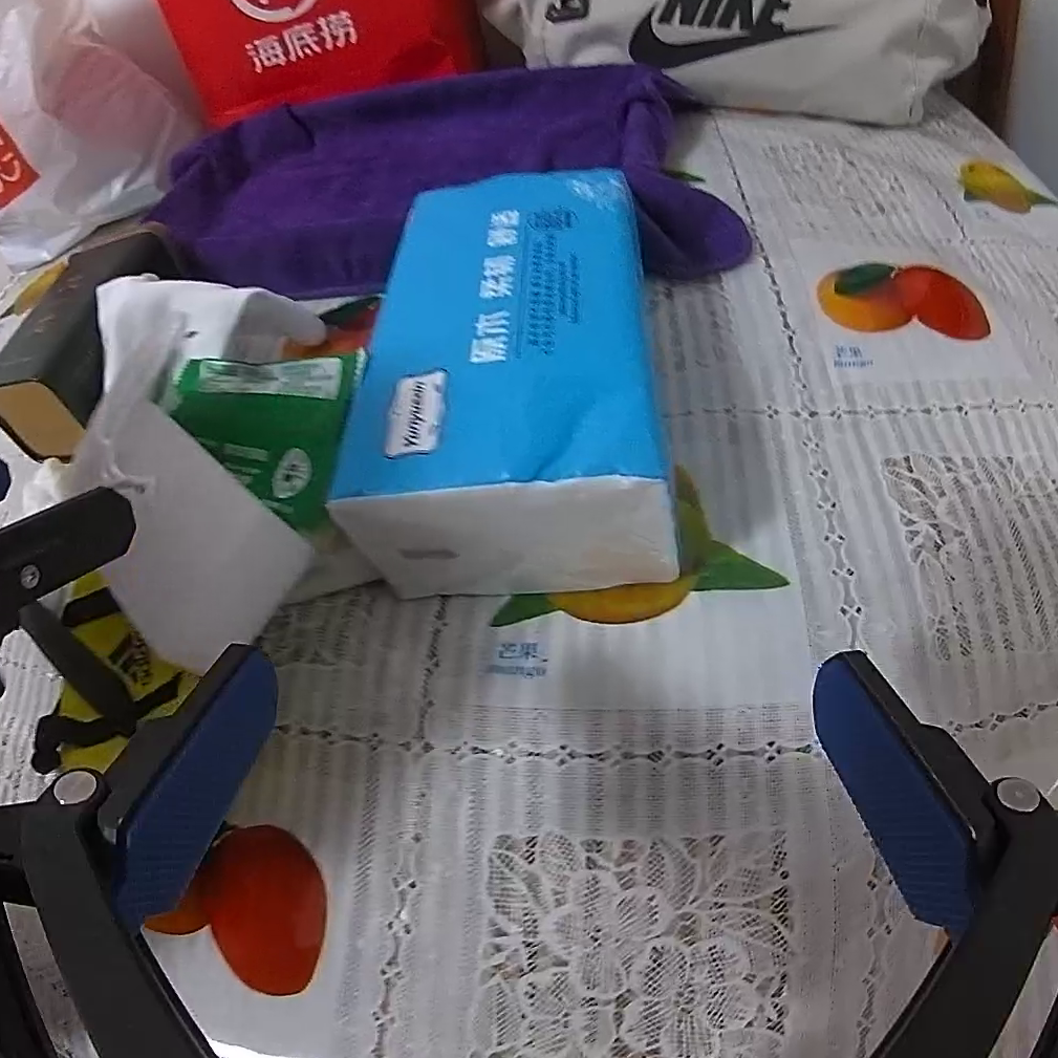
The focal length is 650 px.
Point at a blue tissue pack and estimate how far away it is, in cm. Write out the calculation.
Position in the image: (521, 375)
Opposite edges: (353, 402), (652, 372)
Size in the image = sqrt((652 - 353)^2 + (402 - 372)^2) = 301 px
True size ≈ 8.3 cm
Distance from the camera = focal length * true size / size in the image = 650 * 8.3 / 301 = 17.9 cm
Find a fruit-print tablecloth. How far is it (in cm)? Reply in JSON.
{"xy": [951, 491], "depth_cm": 18.9}
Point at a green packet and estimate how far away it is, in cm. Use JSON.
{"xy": [270, 417], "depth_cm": 20.3}
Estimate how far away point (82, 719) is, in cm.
15.9
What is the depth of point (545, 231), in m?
0.207
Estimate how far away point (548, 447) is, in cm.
15.6
